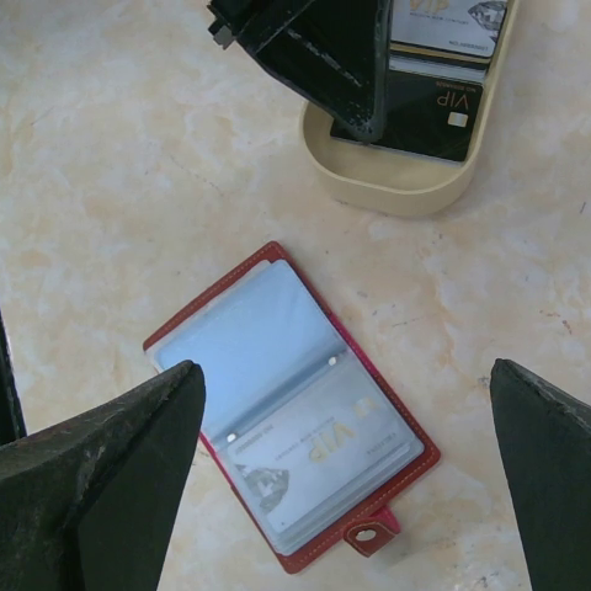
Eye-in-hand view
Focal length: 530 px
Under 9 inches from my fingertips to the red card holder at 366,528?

yes

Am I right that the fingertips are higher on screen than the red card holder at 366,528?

yes

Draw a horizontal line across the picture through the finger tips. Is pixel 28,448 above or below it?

below

